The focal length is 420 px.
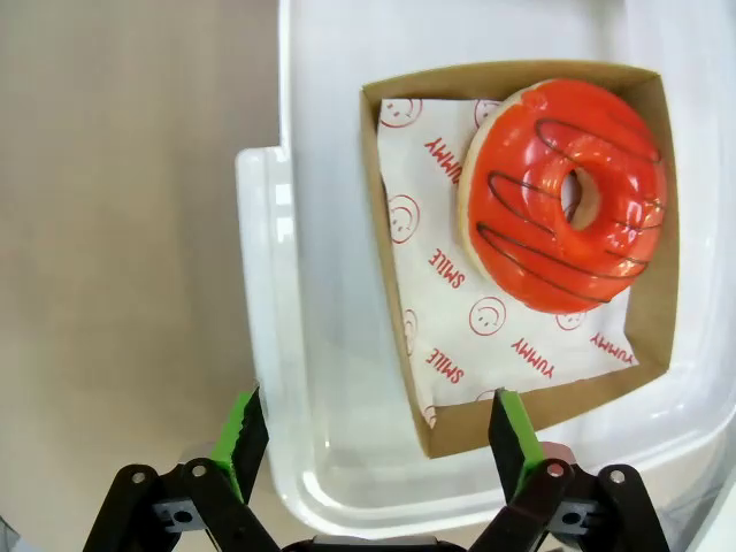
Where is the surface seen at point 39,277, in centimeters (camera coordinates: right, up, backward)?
(-16.4, 0.4, -16.2)

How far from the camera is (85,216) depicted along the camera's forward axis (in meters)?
0.158

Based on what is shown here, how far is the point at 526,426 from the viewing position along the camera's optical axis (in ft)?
0.361

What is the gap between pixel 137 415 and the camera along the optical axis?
185mm

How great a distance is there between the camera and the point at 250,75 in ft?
0.497

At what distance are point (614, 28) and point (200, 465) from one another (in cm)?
24.7

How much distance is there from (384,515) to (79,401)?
0.567 feet

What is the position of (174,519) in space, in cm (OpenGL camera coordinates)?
(-5.0, -6.0, -8.7)

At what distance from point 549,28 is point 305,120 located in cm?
11.9

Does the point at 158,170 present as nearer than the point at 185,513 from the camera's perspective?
No

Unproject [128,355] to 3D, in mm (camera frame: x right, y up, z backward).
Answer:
(-116, -34, -177)

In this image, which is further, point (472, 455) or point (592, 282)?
point (472, 455)

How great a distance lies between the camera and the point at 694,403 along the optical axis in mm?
217

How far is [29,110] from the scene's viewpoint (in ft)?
0.460

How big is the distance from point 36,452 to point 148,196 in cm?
18.8

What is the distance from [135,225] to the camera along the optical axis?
6.38 inches

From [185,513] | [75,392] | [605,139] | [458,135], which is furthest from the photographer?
[75,392]

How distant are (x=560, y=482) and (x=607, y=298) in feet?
0.311

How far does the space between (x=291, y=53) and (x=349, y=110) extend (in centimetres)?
3.2

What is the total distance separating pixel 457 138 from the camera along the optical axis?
6.08 inches

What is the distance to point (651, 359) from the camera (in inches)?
6.87

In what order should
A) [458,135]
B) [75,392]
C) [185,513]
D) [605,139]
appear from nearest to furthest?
[185,513]
[605,139]
[458,135]
[75,392]

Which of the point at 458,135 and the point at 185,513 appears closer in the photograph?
the point at 185,513
